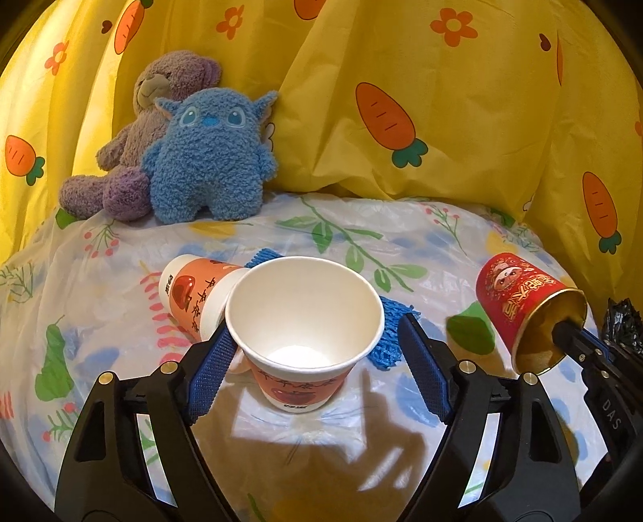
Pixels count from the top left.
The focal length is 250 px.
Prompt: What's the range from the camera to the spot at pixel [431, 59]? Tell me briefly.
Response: It's roughly 26.7 cm from the lens.

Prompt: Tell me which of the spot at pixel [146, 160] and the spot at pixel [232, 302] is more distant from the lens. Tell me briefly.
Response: The more distant is the spot at pixel [146, 160].

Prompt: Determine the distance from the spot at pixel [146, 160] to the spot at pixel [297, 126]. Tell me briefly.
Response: Roughly 21.9 cm.

